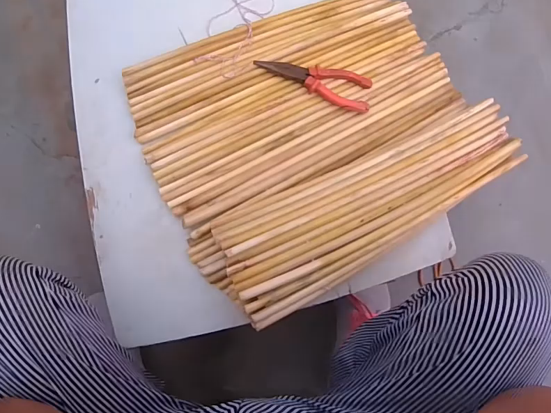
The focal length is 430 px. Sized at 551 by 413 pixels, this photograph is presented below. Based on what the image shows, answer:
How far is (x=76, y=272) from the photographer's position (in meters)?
0.64

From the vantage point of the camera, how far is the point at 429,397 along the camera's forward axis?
32.5 centimetres

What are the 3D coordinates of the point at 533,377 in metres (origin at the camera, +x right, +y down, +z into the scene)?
(0.214, 0.148, 0.290)

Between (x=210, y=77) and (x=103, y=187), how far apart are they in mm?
193

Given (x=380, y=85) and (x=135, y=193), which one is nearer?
(x=135, y=193)

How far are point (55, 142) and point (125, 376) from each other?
0.48m

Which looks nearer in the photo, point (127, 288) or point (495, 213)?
point (127, 288)

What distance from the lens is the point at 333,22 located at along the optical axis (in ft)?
1.80

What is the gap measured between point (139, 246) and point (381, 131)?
331 millimetres

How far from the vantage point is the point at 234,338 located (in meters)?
0.67

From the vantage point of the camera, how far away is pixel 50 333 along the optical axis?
1.029ft

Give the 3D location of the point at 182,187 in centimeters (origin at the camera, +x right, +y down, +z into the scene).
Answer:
(-10.9, -2.2, 49.5)

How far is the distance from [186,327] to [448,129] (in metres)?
0.40

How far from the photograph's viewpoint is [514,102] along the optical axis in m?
0.79

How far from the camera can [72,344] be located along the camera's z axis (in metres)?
0.32

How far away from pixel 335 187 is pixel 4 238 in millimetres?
560

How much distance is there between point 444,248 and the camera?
1.747 feet

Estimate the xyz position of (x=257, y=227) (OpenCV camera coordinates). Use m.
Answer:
(-0.019, 0.022, 0.461)

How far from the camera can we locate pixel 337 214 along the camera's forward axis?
1.520 feet

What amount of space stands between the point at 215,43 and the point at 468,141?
350 mm

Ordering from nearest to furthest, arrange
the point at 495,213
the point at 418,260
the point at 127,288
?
the point at 127,288 → the point at 418,260 → the point at 495,213

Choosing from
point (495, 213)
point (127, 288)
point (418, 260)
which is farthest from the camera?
point (495, 213)
